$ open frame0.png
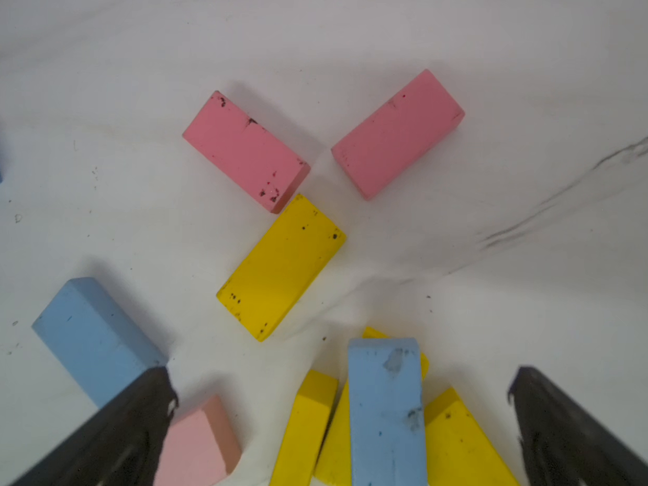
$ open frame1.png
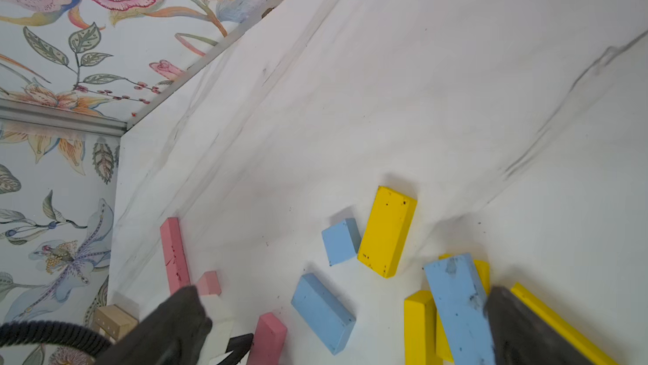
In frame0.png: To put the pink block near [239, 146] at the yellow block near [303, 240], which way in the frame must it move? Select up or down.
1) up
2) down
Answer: 2
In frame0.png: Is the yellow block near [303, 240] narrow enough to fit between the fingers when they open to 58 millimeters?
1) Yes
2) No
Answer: 1
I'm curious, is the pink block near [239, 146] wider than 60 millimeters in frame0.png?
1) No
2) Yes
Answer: 1
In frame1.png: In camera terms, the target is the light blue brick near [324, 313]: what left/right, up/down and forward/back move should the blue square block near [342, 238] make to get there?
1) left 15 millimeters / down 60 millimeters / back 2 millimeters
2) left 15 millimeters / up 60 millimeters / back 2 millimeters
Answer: 1
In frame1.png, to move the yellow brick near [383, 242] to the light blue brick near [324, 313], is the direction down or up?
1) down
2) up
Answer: 1
